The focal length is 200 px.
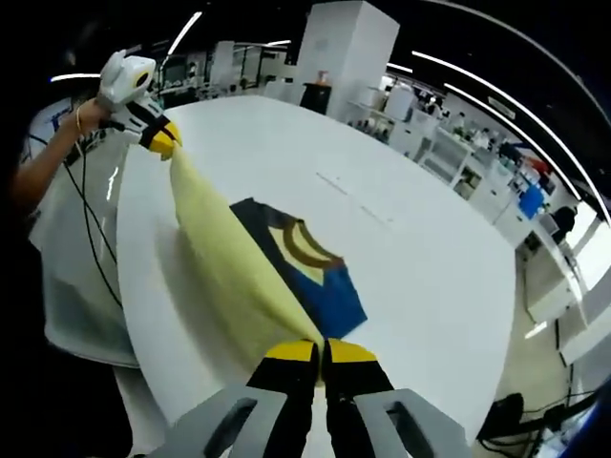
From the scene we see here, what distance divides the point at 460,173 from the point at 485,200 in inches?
15.65

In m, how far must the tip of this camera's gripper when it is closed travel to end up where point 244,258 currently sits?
0.076

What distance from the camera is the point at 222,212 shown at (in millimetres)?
153

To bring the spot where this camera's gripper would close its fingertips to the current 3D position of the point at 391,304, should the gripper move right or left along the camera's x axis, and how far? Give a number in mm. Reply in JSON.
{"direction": "right", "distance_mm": 122}

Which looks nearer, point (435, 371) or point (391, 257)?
point (435, 371)

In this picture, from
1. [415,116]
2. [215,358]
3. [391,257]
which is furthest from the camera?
[415,116]

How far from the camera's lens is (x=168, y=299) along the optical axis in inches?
9.93

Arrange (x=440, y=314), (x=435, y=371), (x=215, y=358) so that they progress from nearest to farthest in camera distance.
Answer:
(x=215, y=358) < (x=435, y=371) < (x=440, y=314)

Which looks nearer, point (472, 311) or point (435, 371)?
point (435, 371)

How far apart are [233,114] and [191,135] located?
0.382 meters

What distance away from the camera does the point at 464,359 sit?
0.884 feet

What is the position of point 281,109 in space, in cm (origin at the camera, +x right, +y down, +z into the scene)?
(-23.7, -90.8, 111.5)

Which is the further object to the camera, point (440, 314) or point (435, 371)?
point (440, 314)

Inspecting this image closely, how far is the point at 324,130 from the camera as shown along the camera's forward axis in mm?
895

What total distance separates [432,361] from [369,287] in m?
0.183

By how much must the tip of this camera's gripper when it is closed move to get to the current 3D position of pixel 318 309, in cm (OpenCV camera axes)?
(-0.9, 4.2, 16.9)

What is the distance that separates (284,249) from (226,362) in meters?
0.214

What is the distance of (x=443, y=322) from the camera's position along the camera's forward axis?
0.322 meters

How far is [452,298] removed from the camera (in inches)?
14.39

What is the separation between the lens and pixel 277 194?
0.474 m

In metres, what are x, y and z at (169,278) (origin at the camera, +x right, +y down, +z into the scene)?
(-0.250, 0.056, 0.275)

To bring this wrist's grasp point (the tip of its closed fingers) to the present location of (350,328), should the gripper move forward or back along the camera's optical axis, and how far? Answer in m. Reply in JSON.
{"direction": "forward", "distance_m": 0.157}

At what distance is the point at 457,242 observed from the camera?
50.6cm

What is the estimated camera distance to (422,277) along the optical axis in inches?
15.32

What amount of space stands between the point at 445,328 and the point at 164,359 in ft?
1.577

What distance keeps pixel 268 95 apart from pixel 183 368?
216.1cm

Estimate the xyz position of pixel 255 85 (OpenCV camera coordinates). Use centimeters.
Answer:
(-172.7, -450.4, 418.6)
